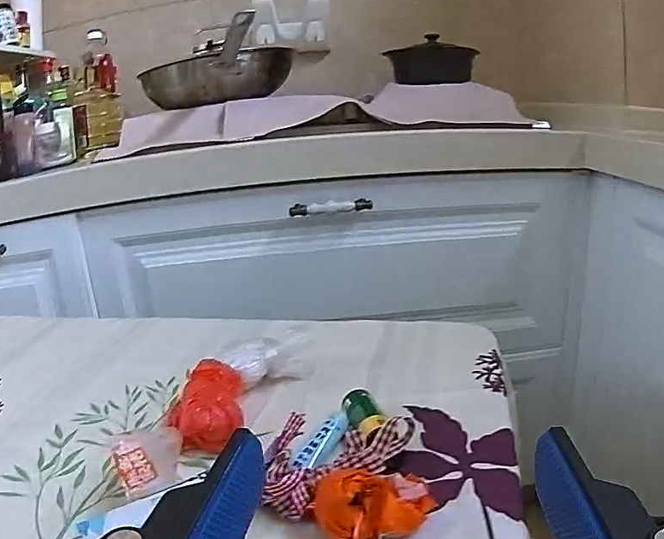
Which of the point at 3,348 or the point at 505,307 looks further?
the point at 505,307

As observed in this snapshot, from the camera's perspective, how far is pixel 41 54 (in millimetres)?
997

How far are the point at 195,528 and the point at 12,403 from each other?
1.438ft

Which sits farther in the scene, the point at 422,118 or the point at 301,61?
the point at 301,61

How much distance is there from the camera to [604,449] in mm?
757

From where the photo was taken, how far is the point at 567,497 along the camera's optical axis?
8.7 centimetres

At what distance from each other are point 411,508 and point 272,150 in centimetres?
56.3

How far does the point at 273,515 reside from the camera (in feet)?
0.898

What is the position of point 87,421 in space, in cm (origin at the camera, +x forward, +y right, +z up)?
(38.1, -20.1, -11.8)

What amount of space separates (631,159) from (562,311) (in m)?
0.314

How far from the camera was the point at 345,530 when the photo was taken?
236 mm

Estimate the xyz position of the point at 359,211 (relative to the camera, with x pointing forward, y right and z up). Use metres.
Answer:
(0.758, 0.039, 0.083)

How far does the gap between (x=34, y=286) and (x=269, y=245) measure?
39.2cm

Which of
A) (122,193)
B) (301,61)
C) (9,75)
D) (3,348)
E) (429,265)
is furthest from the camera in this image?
(301,61)

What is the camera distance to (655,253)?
1.982ft

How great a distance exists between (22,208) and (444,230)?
652mm

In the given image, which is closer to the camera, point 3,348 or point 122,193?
point 3,348

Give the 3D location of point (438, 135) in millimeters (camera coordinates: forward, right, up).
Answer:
(715, 146, 191)

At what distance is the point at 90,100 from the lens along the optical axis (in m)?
0.963

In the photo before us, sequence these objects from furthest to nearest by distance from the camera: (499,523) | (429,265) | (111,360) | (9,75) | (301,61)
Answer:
(301,61) > (9,75) > (429,265) > (111,360) > (499,523)

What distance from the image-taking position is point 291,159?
2.349 ft

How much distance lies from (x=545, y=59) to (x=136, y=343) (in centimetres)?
104.4

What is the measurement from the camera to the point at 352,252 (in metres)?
0.777
